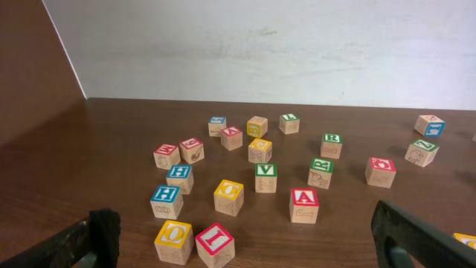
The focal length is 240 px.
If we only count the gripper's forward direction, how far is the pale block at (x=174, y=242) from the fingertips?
about 102mm
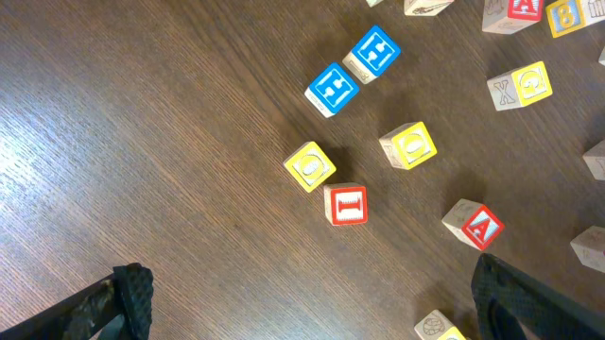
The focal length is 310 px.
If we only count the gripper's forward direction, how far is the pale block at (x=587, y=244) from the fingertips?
about 163mm
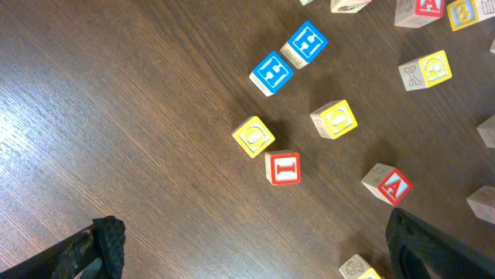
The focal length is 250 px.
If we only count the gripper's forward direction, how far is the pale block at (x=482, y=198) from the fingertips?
about 164mm
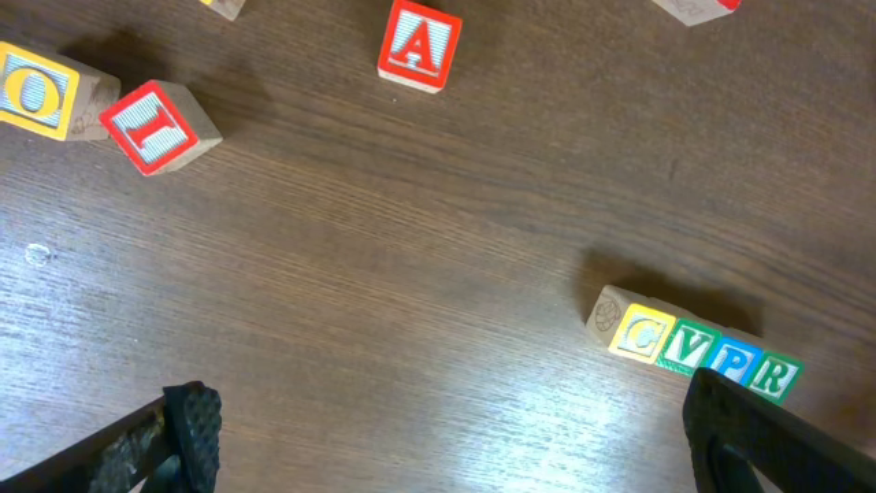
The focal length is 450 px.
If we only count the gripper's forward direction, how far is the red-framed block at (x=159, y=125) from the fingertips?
about 119mm
